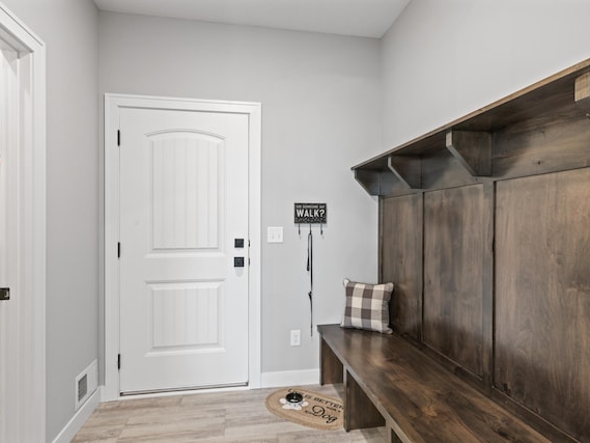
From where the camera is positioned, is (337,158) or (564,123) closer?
(564,123)

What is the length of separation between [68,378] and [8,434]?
372 millimetres

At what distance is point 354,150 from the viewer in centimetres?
287

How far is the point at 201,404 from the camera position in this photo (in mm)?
2454

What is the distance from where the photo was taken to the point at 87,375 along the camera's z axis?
229cm

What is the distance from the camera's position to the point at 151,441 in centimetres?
203

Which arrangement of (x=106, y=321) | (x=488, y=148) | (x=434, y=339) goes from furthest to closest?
(x=106, y=321)
(x=434, y=339)
(x=488, y=148)

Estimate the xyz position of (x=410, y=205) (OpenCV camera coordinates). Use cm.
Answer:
(78, -11, 242)

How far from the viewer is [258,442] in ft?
6.61

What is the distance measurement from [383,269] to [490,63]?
5.32 ft

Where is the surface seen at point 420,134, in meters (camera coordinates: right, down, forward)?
(0.82, -0.57, 2.33)

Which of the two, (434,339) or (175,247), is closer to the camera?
(434,339)

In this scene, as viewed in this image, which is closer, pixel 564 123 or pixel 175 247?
pixel 564 123

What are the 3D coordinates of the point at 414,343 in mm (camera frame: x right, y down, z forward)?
(777, 798, 2319)

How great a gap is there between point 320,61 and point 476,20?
1.26 m

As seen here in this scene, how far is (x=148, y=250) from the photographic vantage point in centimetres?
257

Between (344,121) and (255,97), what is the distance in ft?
2.40

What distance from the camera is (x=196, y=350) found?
8.65 ft

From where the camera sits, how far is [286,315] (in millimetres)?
2754

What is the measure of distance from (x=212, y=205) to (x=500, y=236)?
187 centimetres

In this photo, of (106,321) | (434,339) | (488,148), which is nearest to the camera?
(488,148)

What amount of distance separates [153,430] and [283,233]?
152 cm

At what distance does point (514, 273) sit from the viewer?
1522 millimetres
